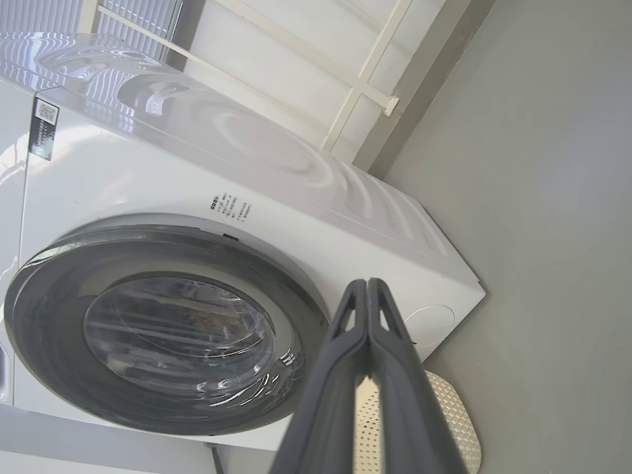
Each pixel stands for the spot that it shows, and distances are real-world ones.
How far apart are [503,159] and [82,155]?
69.5 cm

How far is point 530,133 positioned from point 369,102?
59.0 cm

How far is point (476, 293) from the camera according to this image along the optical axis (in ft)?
1.66

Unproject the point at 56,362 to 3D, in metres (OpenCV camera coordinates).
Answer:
(-0.369, 0.179, 0.491)

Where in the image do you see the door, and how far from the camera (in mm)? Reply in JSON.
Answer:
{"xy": [41, 315], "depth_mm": 442}

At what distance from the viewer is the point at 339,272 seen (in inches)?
18.49

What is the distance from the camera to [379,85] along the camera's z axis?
1.07 meters

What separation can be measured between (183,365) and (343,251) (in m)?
0.36

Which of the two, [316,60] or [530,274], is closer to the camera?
[530,274]

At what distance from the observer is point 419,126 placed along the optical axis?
1068mm

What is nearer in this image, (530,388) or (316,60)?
(530,388)

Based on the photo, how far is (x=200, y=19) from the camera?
0.94 meters

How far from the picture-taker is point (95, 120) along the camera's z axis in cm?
36.0

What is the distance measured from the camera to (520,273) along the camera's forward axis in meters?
0.49

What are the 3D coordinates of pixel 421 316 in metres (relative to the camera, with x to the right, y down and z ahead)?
(0.179, 0.135, 0.523)

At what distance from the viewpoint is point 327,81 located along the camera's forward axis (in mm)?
1017

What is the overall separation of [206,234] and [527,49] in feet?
2.66
